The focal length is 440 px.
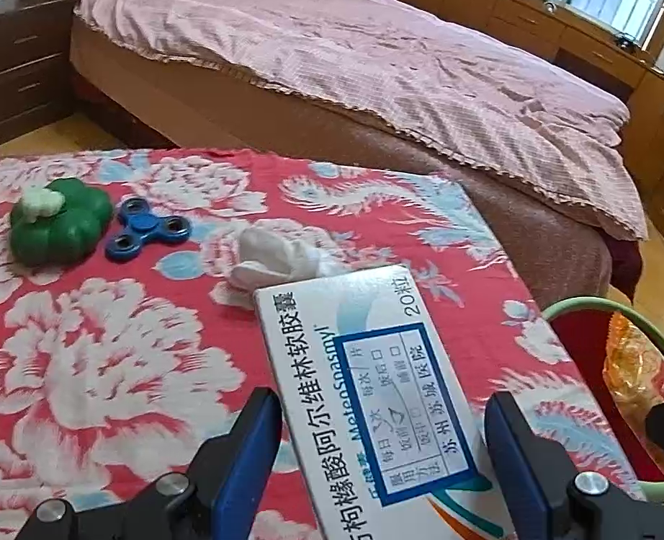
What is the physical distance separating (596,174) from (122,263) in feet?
2.713

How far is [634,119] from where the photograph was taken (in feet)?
7.467

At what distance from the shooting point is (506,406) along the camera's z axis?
10.2 centimetres

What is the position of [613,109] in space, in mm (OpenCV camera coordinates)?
(1204, -723, 1555)

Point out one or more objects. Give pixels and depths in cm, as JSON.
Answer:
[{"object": "medicine box", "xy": [375, 421], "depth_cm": 10.8}]

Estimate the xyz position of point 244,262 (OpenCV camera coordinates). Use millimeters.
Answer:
(-60, -5, 301)

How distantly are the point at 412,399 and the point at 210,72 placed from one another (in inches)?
43.07

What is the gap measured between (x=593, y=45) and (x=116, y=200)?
3.081 metres

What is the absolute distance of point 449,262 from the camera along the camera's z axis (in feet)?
1.299

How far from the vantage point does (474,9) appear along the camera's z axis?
2.644 m

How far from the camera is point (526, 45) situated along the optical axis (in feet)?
8.405

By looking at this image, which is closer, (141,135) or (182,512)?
(182,512)

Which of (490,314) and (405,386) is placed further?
(490,314)

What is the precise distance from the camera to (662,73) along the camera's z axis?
2079 mm

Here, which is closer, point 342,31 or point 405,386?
point 405,386

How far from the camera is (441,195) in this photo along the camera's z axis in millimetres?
490

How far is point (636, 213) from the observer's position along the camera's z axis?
725 millimetres

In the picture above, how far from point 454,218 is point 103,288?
347mm
